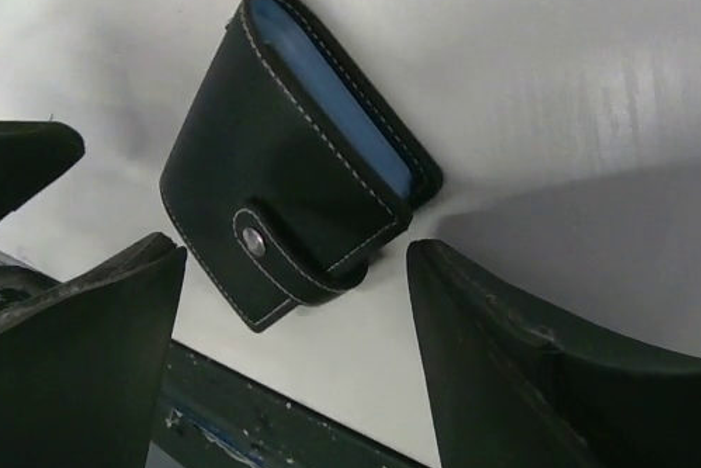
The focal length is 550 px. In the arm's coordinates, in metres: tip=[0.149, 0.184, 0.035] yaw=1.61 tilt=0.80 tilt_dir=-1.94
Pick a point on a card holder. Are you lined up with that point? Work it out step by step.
Card holder: pixel (295, 173)
Spot straight below the gripper: (319, 235)
Error right in the image ≈ -0.009 m
Error up in the image ≈ 0.016 m
Image right, in the arm's axes = (cos(yaw), sin(yaw)) = (cos(1.61), sin(1.61)) = (-0.039, 0.999)
Image up, in the arm's axes = (-sin(yaw), cos(yaw)) = (-0.999, -0.039)
Move = error right × image right + error up × image up = -0.009 × (-0.039, 0.999) + 0.016 × (-0.999, -0.039) = (-0.016, -0.010) m
Goal = tip + move = (0.149, 0.184) + (-0.016, -0.010) = (0.133, 0.174) m
Distance to move = √((-0.016)² + (-0.010)²) = 0.019 m
Lined up (within 0.02 m)? 0.019 < 0.02, so yes
